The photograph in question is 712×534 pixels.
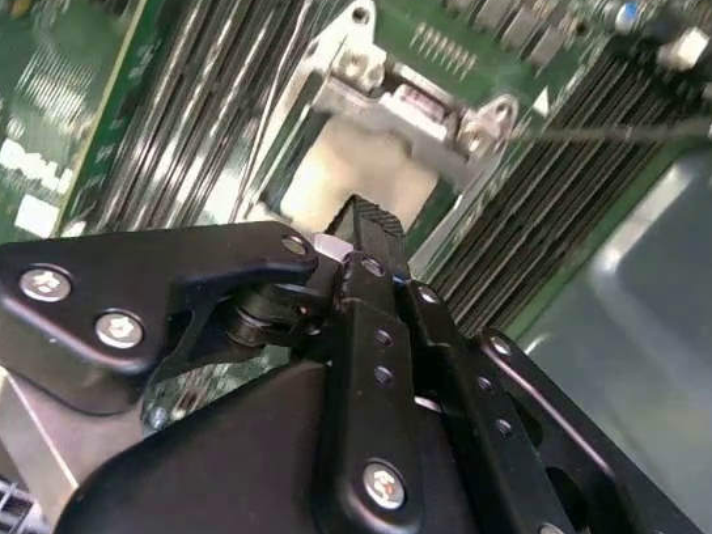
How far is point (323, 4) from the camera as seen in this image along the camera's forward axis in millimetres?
158

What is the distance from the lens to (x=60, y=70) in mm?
162

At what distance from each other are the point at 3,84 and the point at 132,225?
0.06 metres

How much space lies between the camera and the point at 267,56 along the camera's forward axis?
0.533 feet

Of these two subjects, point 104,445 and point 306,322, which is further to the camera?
point 306,322

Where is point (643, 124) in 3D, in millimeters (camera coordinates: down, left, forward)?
(-48, -98, 179)

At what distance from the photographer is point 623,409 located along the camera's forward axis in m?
0.16

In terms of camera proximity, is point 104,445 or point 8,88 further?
point 8,88

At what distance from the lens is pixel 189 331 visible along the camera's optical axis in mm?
97

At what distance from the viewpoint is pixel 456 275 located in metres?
0.20

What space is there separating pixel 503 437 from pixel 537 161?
0.404 ft

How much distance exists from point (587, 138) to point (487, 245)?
0.164 ft

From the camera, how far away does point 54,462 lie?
0.201ft

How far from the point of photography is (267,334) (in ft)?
0.37

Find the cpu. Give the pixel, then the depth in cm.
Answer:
[351, 172], 17.5 cm

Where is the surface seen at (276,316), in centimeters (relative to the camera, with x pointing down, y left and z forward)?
(1.1, 1.7, 11.3)

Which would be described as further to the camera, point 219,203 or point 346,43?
point 219,203

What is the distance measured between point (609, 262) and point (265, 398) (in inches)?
6.41
